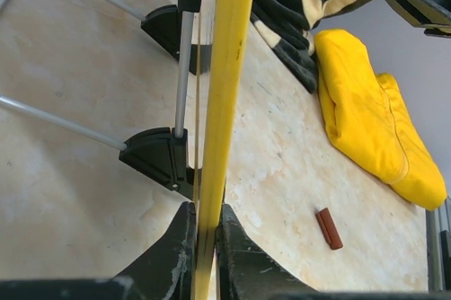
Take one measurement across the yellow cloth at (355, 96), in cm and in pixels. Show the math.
True size ≈ 29.2 cm
Edges: (324, 31), (405, 198)
Size in pixels = √((405 − 324)² + (198 − 31)²) = 186 px
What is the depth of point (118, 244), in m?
0.215
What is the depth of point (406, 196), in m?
0.604
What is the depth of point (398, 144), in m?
0.594
